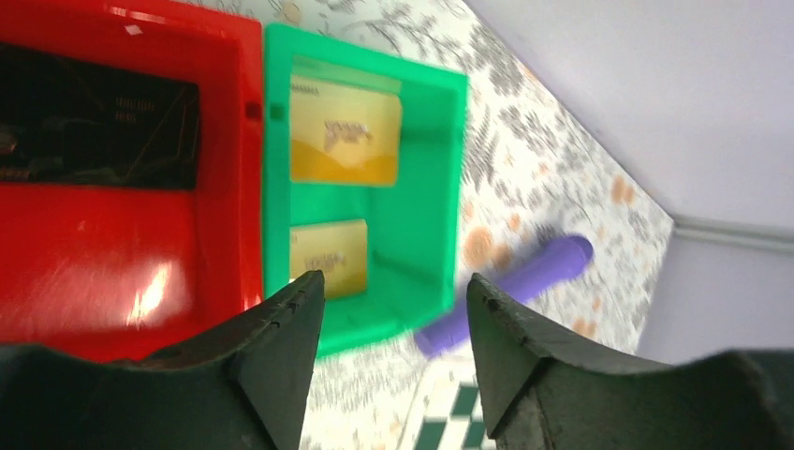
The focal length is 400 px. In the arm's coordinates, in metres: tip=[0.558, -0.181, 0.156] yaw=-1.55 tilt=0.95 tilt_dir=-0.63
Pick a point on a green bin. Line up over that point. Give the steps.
Green bin: pixel (426, 225)
Going straight down, the gripper lands at: (262, 233)
Gap right in the picture: about 0.082 m
Gap up in the picture: about 0.004 m
Picture right, in the arm's axes = (cos(yaw), sin(yaw)) = (cos(-1.55), sin(-1.55)) = (0.021, -1.000)
Picture up, in the arm's axes = (-sin(yaw), cos(yaw)) = (1.000, 0.021)
Move = gap right * picture right + gap up * picture up = 0.082 * (0.021, -1.000) + 0.004 * (1.000, 0.021) = (0.006, -0.082) m
New position = tip + move = (0.558, -0.181) + (0.006, -0.082) = (0.564, -0.263) m
Length of the move = sqrt(0.006^2 + (-0.082)^2) = 0.082 m
Lined up before the move (within 0.02 m)? 0.082 >= 0.02, so no
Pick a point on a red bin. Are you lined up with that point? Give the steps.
Red bin: pixel (122, 187)
Going straight down, the gripper lands at: (262, 233)
Gap right in the picture: about -0.070 m
Gap up in the picture: about 0.031 m
Picture right, in the arm's axes = (cos(yaw), sin(yaw)) = (cos(-1.55), sin(-1.55)) = (0.021, -1.000)
Picture up, in the arm's axes = (-sin(yaw), cos(yaw)) = (1.000, 0.021)
Move = gap right * picture right + gap up * picture up = -0.070 * (0.021, -1.000) + 0.031 * (1.000, 0.021) = (0.030, 0.071) m
New position = tip + move = (0.558, -0.181) + (0.030, 0.071) = (0.588, -0.110) m
Length of the move = sqrt(0.030^2 + 0.071^2) = 0.077 m
Lined up (within 0.02 m)? 0.077 >= 0.02, so no
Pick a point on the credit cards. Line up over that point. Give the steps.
Credit cards: pixel (345, 131)
Going straight down, the gripper lands at: (262, 233)
Gap right in the picture: about 0.040 m
Gap up in the picture: about 0.060 m
Picture right, in the arm's axes = (cos(yaw), sin(yaw)) = (cos(-1.55), sin(-1.55)) = (0.021, -1.000)
Picture up, in the arm's axes = (-sin(yaw), cos(yaw)) = (1.000, 0.021)
Move = gap right * picture right + gap up * picture up = 0.040 * (0.021, -1.000) + 0.060 * (1.000, 0.021) = (0.061, -0.039) m
New position = tip + move = (0.558, -0.181) + (0.061, -0.039) = (0.619, -0.220) m
Length of the move = sqrt(0.061^2 + (-0.039)^2) = 0.072 m
Lined up before the move (within 0.02 m)? 0.072 >= 0.02, so no
